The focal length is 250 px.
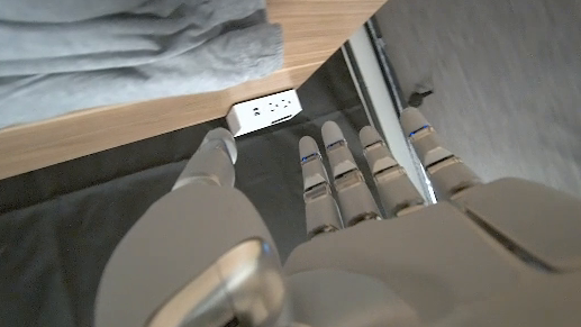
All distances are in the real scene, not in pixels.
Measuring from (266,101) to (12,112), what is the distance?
342 mm

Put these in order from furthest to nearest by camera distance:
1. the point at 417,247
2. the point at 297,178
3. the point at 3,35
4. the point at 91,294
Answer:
the point at 297,178 > the point at 91,294 > the point at 3,35 > the point at 417,247

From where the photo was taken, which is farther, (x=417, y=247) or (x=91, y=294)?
(x=91, y=294)

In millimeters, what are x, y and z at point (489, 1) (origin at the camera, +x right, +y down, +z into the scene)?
(958, -715, 1186)

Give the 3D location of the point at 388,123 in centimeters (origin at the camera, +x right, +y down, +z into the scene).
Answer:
(60.3, -22.9, 152.5)

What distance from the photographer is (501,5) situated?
3.808 feet

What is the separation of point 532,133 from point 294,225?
1.39m

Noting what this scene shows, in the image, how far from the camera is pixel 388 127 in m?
1.52

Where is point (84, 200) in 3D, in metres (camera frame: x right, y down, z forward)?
(-0.323, 0.054, 0.397)

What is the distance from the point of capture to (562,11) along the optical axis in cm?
102.9

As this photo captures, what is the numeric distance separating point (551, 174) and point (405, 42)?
3.173 feet

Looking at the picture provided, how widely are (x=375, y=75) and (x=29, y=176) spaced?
5.174ft

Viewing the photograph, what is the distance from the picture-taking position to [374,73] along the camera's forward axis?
1.54 metres

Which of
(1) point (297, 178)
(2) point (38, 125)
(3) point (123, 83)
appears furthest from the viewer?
(1) point (297, 178)

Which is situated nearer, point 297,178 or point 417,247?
point 417,247

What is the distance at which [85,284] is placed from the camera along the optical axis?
1.242 ft

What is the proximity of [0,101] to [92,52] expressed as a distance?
8.7 centimetres

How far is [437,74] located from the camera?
4.685ft

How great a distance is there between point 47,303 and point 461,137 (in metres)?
1.76

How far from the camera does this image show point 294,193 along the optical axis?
0.54 meters

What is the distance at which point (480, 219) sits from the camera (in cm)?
6.4

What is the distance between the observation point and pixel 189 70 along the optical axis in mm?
188

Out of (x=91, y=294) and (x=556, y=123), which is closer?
(x=91, y=294)
